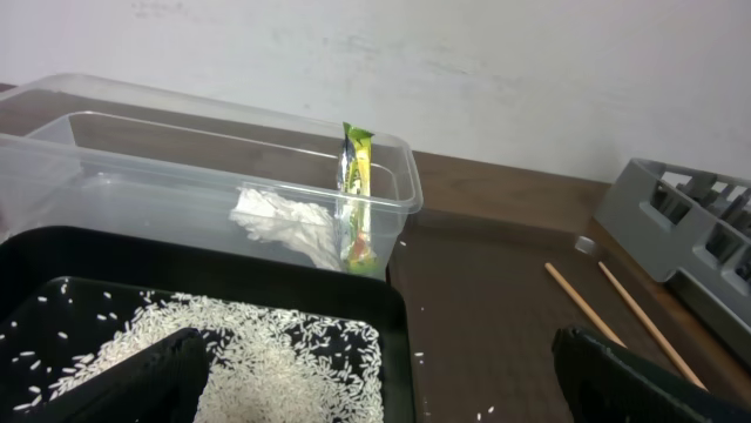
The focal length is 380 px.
[request] Is the black tray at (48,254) on the left or right of the gripper as seen in the photo?
[reply] left
[request] What's the along-axis gap between the gripper tips and the black tray (cm)? Number only.
[reply] 15.2
